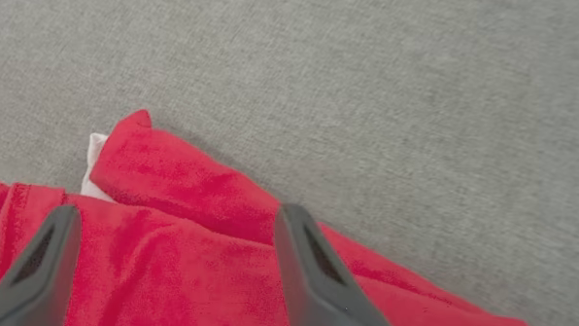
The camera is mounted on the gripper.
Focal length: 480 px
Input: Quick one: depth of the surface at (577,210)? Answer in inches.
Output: 8.6 inches
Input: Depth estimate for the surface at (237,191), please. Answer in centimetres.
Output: 20.3 centimetres
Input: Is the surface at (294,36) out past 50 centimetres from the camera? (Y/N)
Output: N
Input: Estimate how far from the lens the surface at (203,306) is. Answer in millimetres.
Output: 169 millimetres
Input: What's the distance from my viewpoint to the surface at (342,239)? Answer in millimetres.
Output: 207 millimetres
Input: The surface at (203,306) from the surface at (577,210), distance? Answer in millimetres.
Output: 150 millimetres
